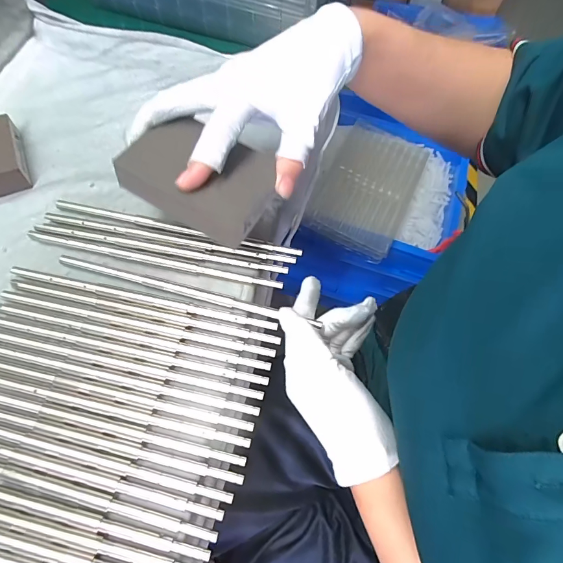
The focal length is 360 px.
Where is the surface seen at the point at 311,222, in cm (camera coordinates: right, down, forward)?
(5.3, -10.4, 64.6)

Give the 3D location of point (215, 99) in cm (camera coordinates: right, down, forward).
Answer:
(-4.4, -12.2, 24.4)

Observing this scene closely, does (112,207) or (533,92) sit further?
(112,207)

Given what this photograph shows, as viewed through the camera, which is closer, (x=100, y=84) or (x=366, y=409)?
(x=366, y=409)

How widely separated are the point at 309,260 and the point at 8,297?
2.105 feet

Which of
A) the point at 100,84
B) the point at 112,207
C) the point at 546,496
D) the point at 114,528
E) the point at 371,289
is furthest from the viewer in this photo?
the point at 371,289

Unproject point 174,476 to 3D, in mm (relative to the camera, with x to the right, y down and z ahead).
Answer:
(-69, 125, 233)

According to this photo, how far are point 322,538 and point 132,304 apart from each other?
0.271 meters

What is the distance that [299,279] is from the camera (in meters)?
0.942

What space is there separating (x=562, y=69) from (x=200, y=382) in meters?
0.308

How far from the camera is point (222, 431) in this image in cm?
24.3

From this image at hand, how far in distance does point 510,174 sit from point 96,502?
317 millimetres

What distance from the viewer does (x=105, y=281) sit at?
0.940 feet

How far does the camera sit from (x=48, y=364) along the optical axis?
259mm

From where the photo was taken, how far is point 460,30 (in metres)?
1.089

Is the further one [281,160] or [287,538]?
[287,538]

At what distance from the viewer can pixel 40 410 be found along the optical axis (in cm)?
24.7

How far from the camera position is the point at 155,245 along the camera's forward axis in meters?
0.298

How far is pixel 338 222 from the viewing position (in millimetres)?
682

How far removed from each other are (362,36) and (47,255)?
0.286 meters

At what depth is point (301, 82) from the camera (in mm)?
242

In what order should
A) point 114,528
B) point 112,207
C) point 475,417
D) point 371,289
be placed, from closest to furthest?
point 475,417
point 114,528
point 112,207
point 371,289
